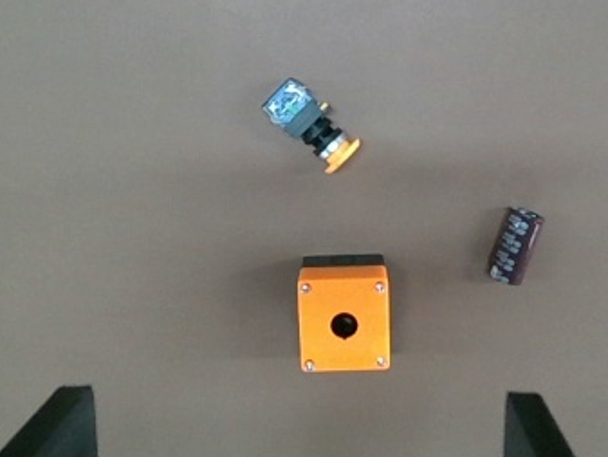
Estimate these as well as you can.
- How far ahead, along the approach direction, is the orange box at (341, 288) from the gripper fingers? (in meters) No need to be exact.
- Estimated 0.38 meters.
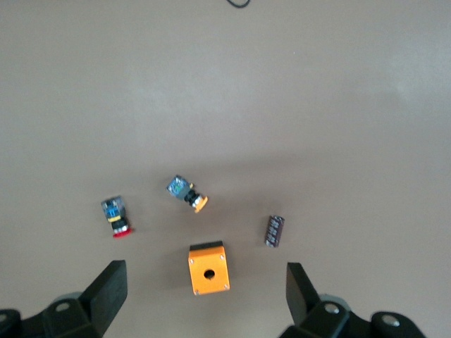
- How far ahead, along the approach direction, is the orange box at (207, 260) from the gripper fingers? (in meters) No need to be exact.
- Estimated 0.35 meters.
